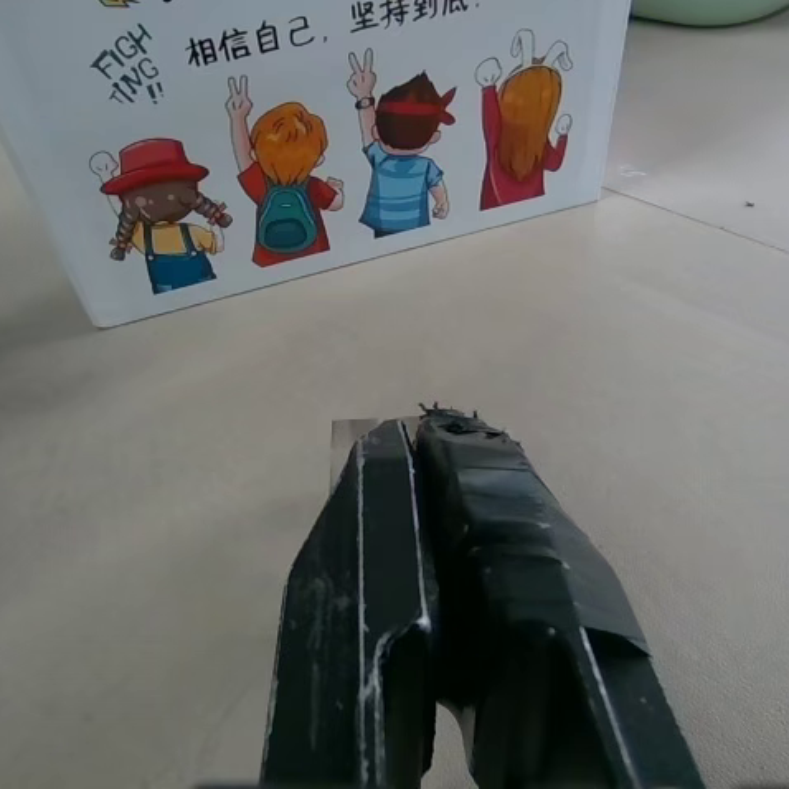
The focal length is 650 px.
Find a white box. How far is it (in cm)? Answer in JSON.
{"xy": [322, 96], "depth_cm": 17.2}
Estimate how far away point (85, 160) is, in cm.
16.5
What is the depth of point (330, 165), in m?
0.186
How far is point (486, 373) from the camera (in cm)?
17.0
